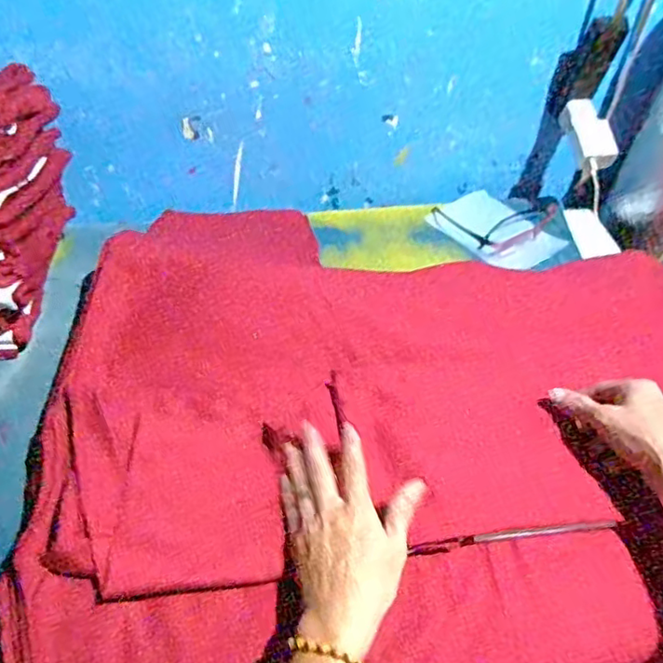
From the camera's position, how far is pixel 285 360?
2.040ft

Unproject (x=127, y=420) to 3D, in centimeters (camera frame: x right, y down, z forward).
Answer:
(-20.2, 9.0, 54.5)

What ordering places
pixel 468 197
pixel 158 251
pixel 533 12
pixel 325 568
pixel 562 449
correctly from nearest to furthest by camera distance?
pixel 325 568
pixel 562 449
pixel 158 251
pixel 533 12
pixel 468 197

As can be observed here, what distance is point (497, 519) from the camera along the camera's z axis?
1.683 ft

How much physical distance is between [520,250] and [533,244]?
3.2cm

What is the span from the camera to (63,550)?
1.447ft

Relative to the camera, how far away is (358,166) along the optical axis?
0.930 m

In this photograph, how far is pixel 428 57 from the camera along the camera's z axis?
847 millimetres

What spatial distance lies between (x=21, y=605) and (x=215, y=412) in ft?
0.793

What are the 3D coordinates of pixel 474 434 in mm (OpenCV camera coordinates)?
(138, 108, 586)

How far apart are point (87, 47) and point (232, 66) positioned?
18.1 cm

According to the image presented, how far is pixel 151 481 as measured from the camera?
1.663 feet

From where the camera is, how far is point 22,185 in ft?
2.215

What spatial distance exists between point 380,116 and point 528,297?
0.333m

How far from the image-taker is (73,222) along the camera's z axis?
2.767 feet

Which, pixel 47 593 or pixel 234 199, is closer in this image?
pixel 47 593

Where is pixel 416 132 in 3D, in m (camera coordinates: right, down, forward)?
(0.113, -0.271, 0.903)

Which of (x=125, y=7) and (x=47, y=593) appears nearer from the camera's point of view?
(x=47, y=593)

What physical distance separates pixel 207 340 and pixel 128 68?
0.406m

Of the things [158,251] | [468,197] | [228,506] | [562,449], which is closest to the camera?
[228,506]

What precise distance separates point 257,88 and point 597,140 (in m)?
0.457

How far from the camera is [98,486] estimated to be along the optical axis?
48.8cm

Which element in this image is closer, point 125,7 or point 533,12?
point 125,7
